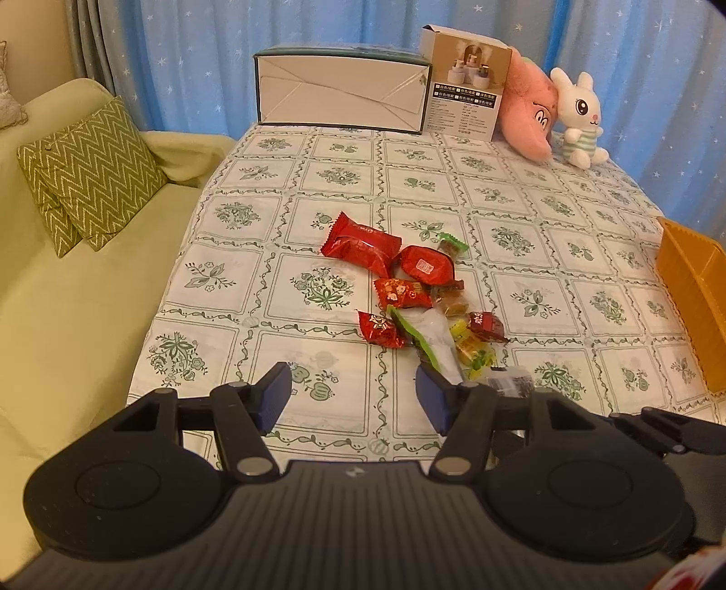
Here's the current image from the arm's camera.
<question>State how much farther from the camera the pale green sofa at column 76, row 318 is than the pink plush toy at column 529, row 114. Round it. Spell it out.</question>
<answer>five inches</answer>
<question>State how much farther from the camera the white plush rabbit at column 579, row 120 is than pixel column 440, row 309. Round it. Spell it out.</question>
<answer>seven inches</answer>
<question>State how much farther from the camera the green zigzag cushion at column 90, row 173 is than the table at column 522, row 213. Round it. Spell it out.</question>
<answer>thirteen inches</answer>
<question>State how much farther from the camera pixel column 218, row 120 is than pixel column 247, row 180. Round it. Spell it out.</question>
<answer>twenty-three inches</answer>
